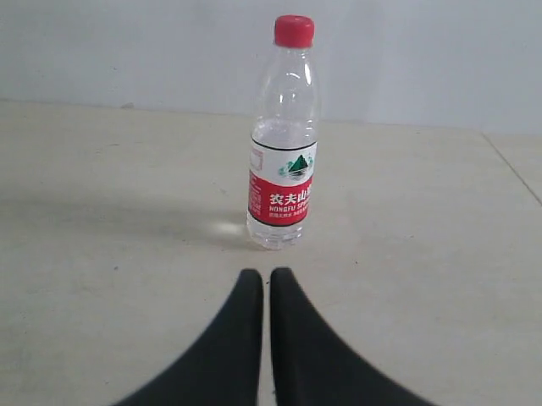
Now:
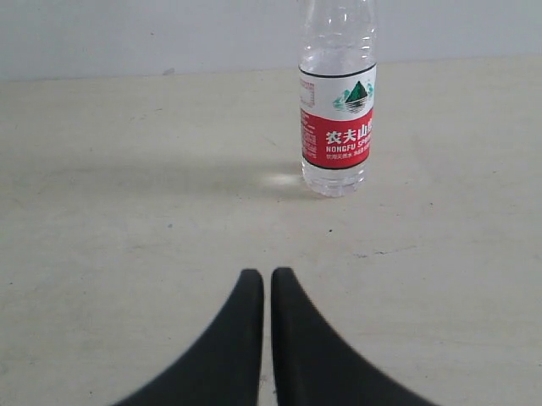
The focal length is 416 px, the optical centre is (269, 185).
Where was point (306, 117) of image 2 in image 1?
[254, 179]
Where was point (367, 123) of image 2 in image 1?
[307, 188]
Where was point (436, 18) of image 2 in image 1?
[375, 89]
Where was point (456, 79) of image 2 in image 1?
[388, 145]
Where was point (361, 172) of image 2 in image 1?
[299, 229]
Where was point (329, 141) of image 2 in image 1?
[272, 202]
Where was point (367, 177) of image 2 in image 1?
[304, 233]
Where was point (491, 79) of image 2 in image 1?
[418, 147]
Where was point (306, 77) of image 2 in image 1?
[256, 146]
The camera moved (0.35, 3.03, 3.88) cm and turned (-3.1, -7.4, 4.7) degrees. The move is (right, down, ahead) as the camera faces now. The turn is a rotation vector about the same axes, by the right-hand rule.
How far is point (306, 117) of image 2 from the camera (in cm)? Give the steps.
In image 1: (254, 179)
Lens distortion: small
With the camera's turn undone = (254, 179) rotated by (3.1, 7.4, -4.7) degrees = (306, 155)
Parallax in y = 155 - 117 = 38 px
Pixels from centre = 155 - 185 = -30 px
Depth = (focal length · move down - pixels from centre · move ahead) / parallax = (416 · 3.03 - (-30) · 3.88) / 38 = (1260.48 - (-116.4)) / 38 = 1376.88 / 38 = 36.2 cm
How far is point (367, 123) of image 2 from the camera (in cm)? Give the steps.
In image 1: (307, 188)
Lens distortion: small
With the camera's turn undone = (307, 188) rotated by (3.1, 7.4, -4.7) degrees = (361, 160)
Parallax in y = 160 - 123 = 37 px
Pixels from centre = 160 - 185 = -25 px
Depth = (focal length · move down - pixels from centre · move ahead) / parallax = (416 · 3.03 - (-25) · 3.88) / 37 = (1260.48 - (-97)) / 37 = 1357.48 / 37 = 36.7 cm
